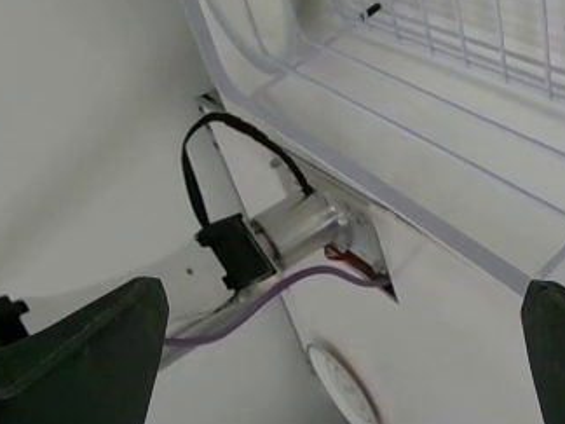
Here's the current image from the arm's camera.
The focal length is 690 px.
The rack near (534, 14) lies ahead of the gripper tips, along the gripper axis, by 21.6 cm.
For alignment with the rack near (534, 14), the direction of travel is right.
